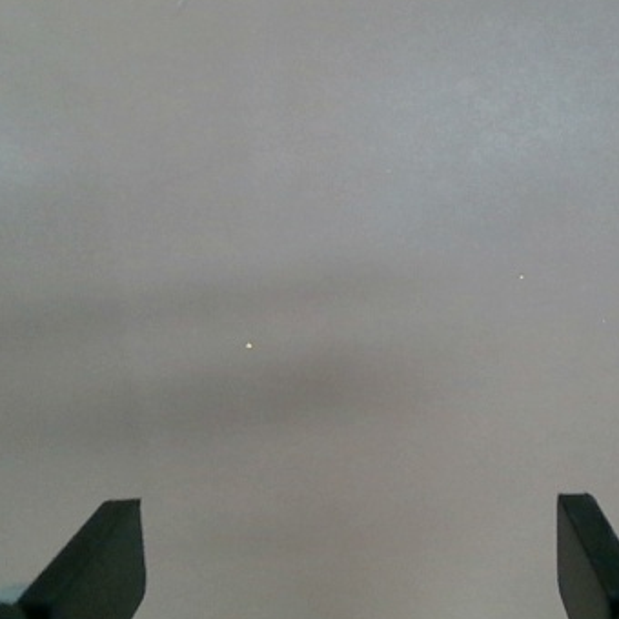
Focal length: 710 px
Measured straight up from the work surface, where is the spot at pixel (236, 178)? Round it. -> ~0 centimeters.
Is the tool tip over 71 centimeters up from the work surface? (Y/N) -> N.
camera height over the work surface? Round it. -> ~61 centimeters.
